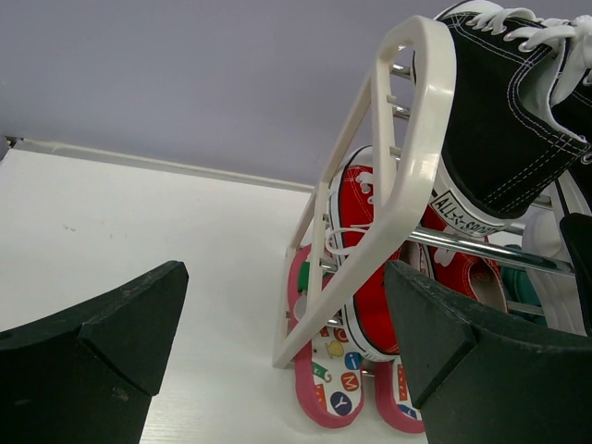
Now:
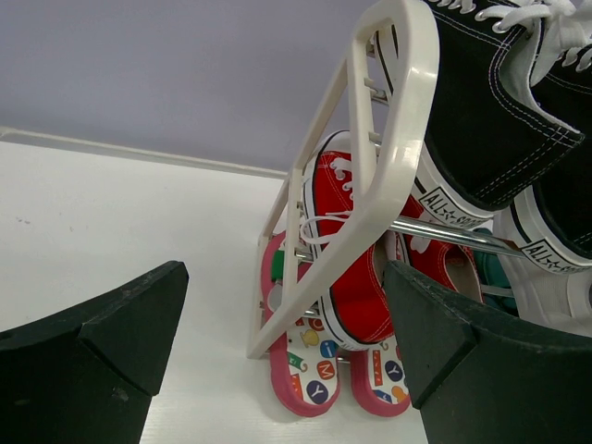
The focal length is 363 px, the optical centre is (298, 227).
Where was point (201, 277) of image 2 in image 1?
[230, 287]
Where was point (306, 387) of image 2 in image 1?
[330, 397]
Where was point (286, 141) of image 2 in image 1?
[314, 155]
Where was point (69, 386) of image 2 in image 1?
on the gripper
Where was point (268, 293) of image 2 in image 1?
[294, 303]
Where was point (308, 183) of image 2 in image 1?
[334, 196]
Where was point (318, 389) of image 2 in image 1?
[342, 401]
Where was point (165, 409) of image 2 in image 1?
[192, 412]
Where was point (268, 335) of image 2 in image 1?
[293, 343]
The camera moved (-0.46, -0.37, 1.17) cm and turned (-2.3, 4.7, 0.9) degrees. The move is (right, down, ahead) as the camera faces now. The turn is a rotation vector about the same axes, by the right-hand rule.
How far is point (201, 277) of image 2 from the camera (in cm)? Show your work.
In image 1: (230, 287)
Lens distortion: small
Without the rotation = (230, 287) rotated by (2.3, -4.7, -0.9) degrees = (200, 274)
Disparity in y = 274 - 277 = -3 px, too small to triangulate
Depth: about 51.6 cm
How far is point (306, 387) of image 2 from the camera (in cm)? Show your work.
In image 1: (330, 397)
Lens distortion: small
Without the rotation = (330, 397) rotated by (2.3, -4.7, -0.9) degrees = (302, 379)
Disparity in y = 379 - 387 = -8 px, too small to triangulate
Depth: about 41.8 cm
